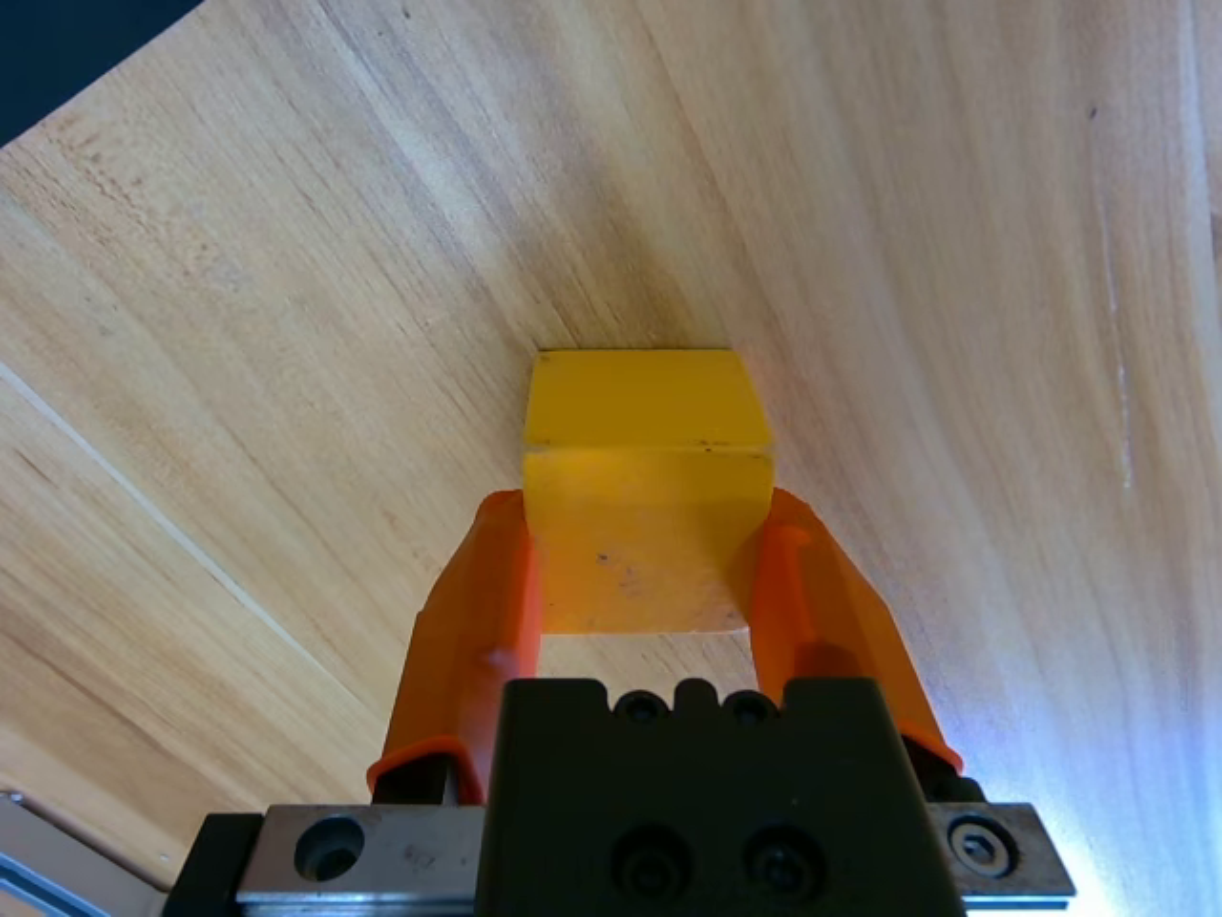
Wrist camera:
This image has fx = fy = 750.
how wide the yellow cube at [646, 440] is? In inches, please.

roughly 1.6in

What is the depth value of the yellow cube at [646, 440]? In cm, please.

roughly 11.8cm

